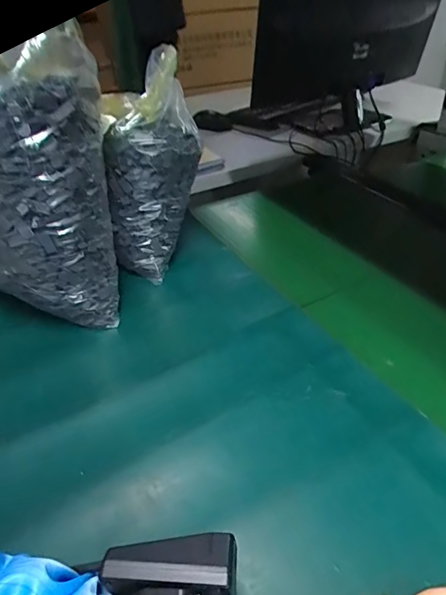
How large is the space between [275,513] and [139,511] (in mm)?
100

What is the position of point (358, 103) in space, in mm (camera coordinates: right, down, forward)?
(324, -464, 1014)

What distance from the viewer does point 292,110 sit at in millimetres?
967

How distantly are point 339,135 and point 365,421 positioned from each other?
2.628 ft

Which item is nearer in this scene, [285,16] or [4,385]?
[4,385]

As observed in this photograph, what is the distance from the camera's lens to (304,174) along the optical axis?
0.792 m

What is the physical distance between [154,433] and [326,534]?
0.154 meters

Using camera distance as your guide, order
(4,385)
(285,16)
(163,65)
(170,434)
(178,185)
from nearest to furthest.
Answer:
(170,434)
(4,385)
(163,65)
(178,185)
(285,16)

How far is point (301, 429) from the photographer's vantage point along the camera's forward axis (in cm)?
35.5

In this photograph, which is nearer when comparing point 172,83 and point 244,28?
point 172,83

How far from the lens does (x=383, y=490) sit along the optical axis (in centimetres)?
30.7

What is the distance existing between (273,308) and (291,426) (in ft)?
0.495

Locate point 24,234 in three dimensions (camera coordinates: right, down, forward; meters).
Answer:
(-0.186, -0.059, 0.399)

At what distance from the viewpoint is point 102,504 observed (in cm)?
31.8

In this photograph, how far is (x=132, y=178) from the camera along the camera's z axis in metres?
0.487

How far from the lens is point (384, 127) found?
1.008 m

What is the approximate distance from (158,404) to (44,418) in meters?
0.100

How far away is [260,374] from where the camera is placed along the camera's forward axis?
1.330 ft

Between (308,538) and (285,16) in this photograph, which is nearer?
(308,538)

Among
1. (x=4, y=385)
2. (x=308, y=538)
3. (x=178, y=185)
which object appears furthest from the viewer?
(x=178, y=185)

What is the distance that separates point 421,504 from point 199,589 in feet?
0.568

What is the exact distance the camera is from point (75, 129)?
388mm

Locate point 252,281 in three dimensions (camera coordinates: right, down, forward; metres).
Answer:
(0.036, -0.020, 0.515)
